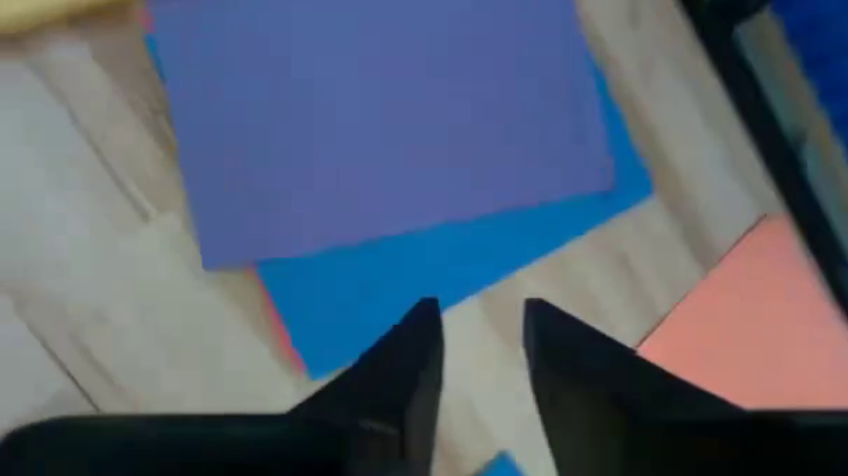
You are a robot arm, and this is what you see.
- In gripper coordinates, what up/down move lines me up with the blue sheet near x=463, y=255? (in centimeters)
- 6.6 centimetres down.
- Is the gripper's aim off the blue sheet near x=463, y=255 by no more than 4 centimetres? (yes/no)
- No.
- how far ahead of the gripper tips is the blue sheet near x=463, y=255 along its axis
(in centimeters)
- 20.4 centimetres.
